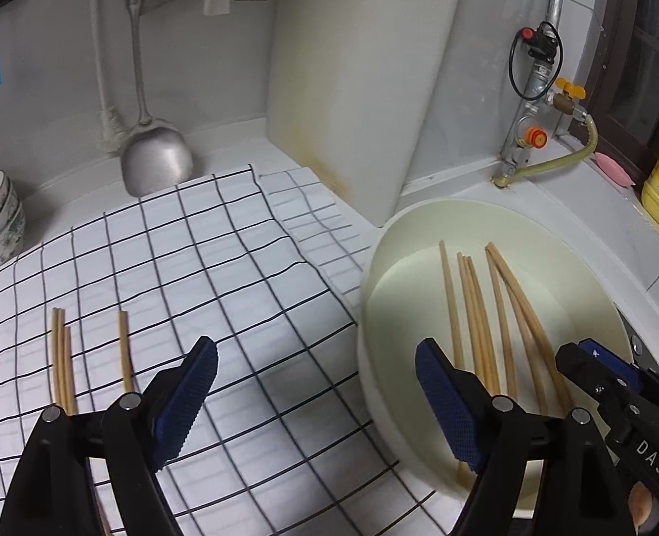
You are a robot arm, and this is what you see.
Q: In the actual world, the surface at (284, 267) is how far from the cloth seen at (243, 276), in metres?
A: 0.040 m
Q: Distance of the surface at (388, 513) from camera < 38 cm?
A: yes
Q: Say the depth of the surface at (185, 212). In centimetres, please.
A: 31.1 cm
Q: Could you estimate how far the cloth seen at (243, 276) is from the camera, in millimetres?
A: 277 mm
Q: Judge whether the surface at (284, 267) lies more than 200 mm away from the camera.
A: yes
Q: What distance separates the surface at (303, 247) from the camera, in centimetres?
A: 31.3 cm
